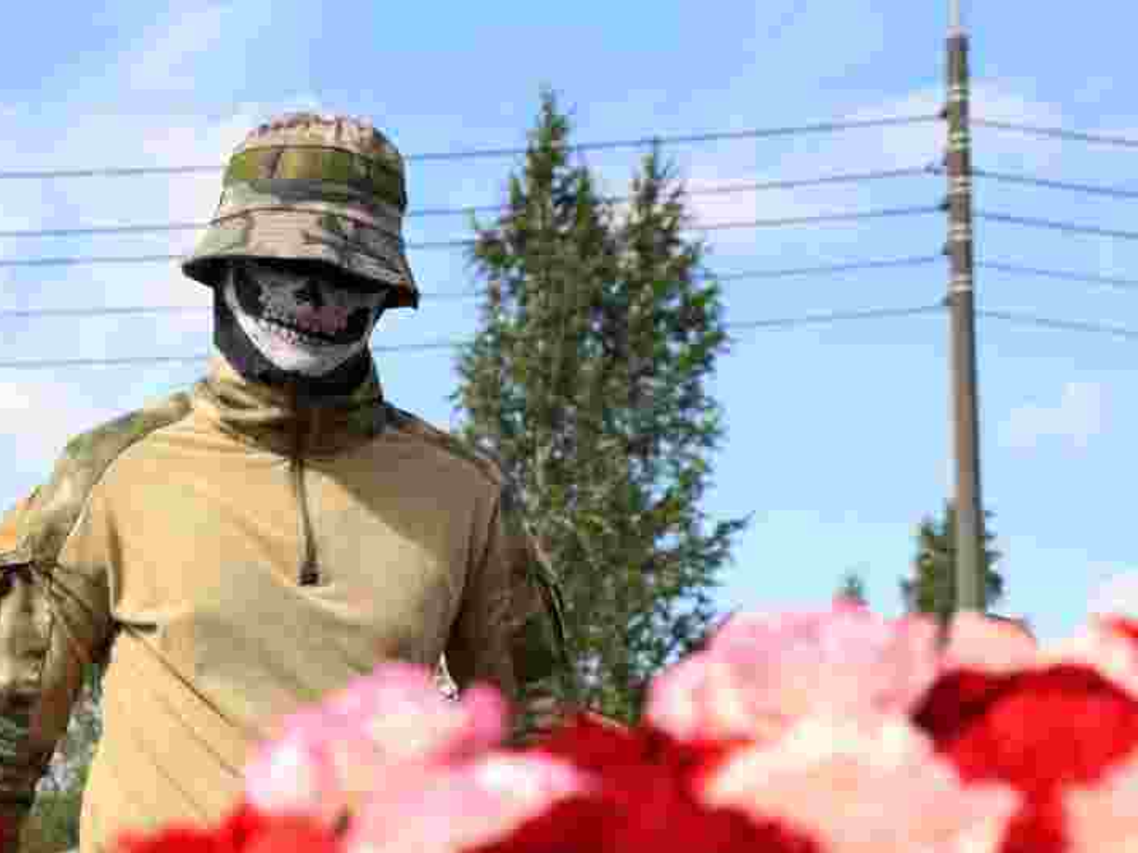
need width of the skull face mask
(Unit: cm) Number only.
16

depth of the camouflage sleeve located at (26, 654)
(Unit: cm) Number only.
349

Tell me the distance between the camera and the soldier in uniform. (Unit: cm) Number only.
347

